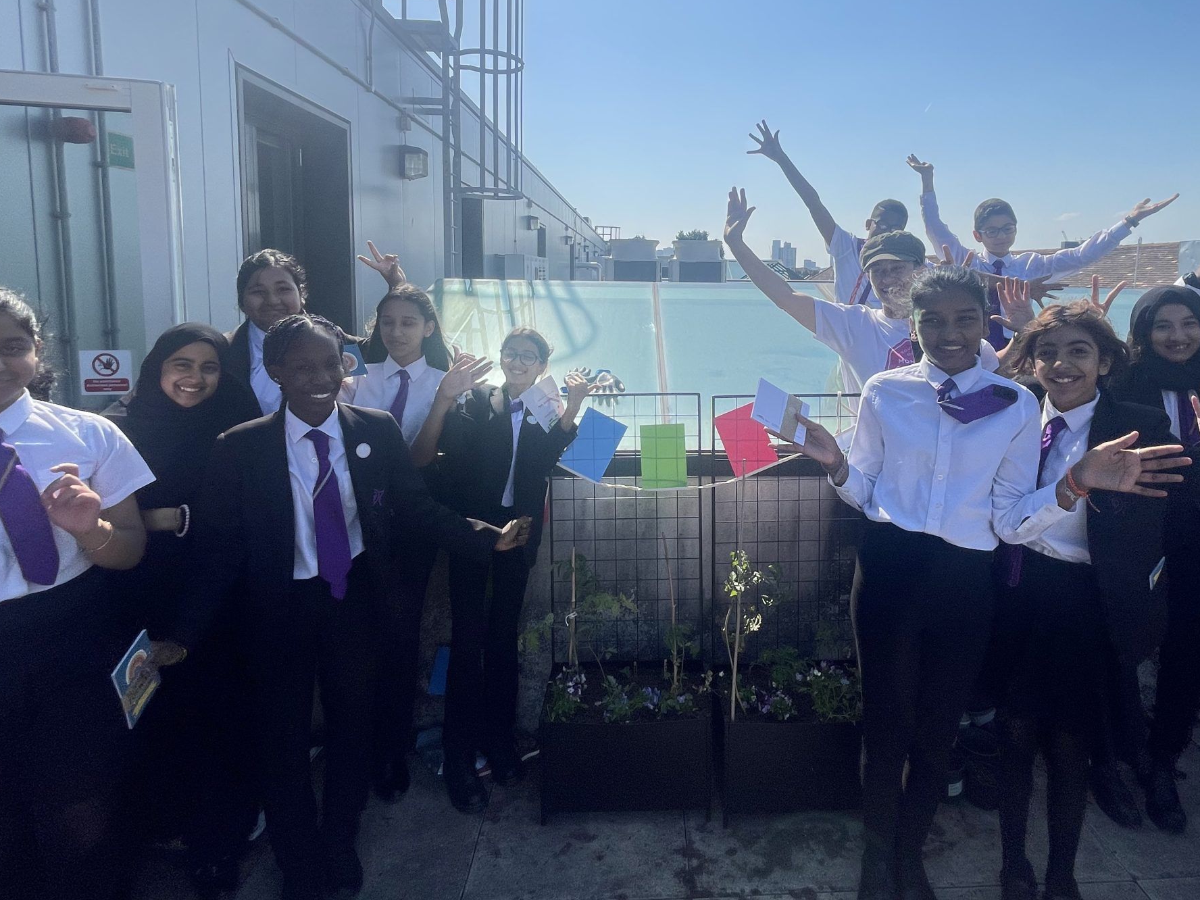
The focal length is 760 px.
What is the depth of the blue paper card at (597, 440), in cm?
290.6
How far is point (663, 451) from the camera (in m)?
2.889
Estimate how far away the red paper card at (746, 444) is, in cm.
282.6
